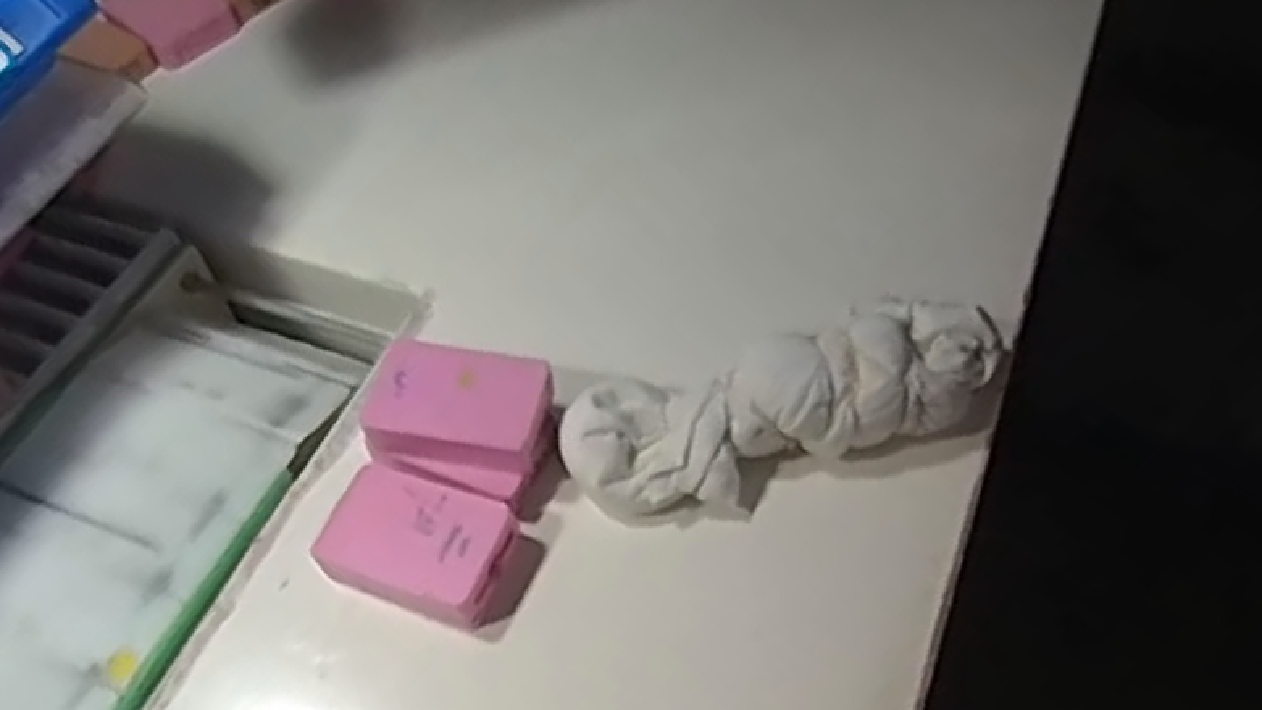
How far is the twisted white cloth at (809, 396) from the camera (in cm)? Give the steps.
Edges: (569, 474), (1003, 345)
Physical size ≈ 18.0 cm
Size in pixels = √((1003 − 569)² + (474 − 345)²) = 453 px
Focal length ≈ 1130 px
Distance from the camera = focal length × physical size / size in pixels = 1130 × 18.0 / 453 = 44.9 cm
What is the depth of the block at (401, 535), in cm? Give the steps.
Edges: (334, 509), (497, 573)
Physical size ≈ 6.7 cm
Size in pixels = √((497 − 334)² + (573 − 509)²) = 175 px
Distance from the camera = focal length × physical size / size in pixels = 1130 × 6.7 / 175 = 43.3 cm
